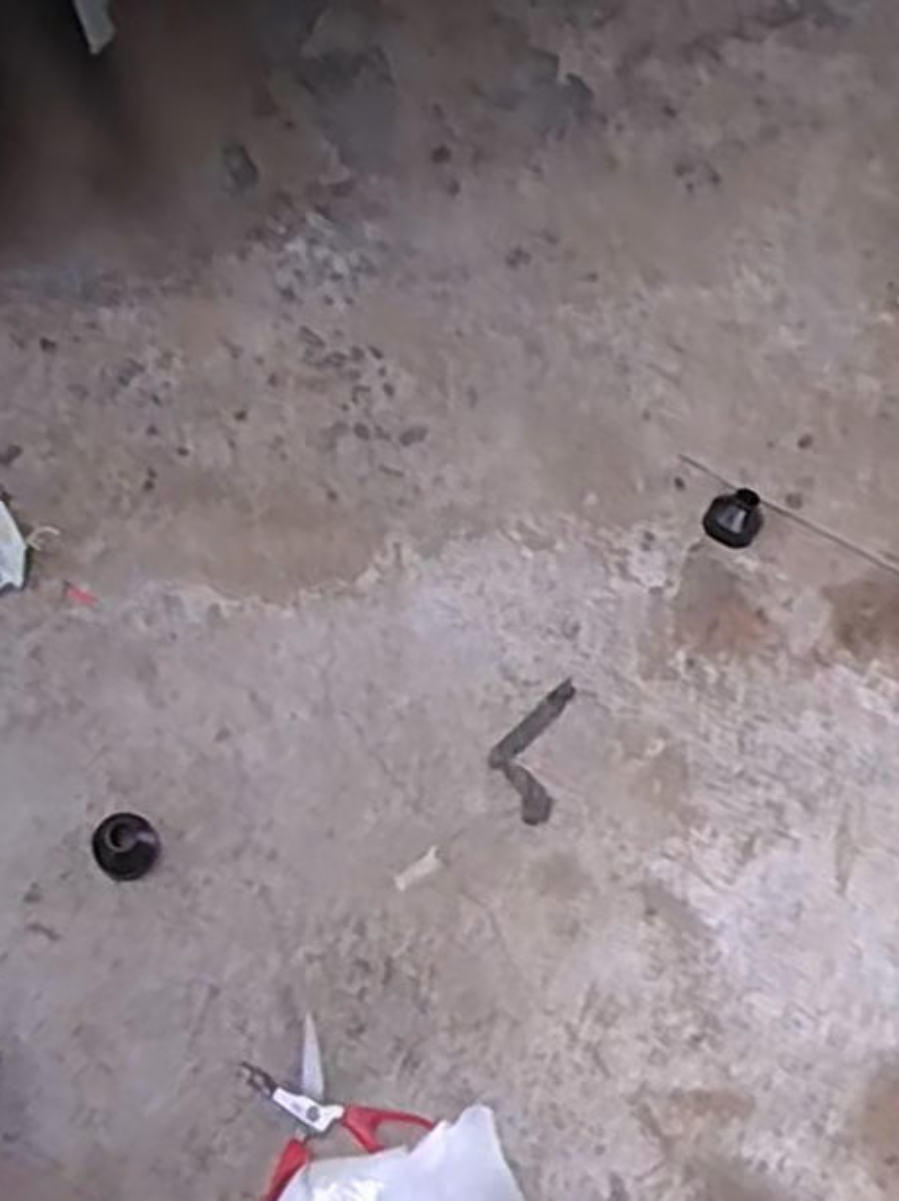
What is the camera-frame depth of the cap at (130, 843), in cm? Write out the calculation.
Opposite edges: (90, 847), (162, 847)
Real size across the view ≈ 5.0 cm
Apparent size = 162 - 90 = 72 px
Focal length ≈ 1280 px
Depth = focal length · real size / apparent size = 1280 · 5.0 / 72 = 88.9 cm
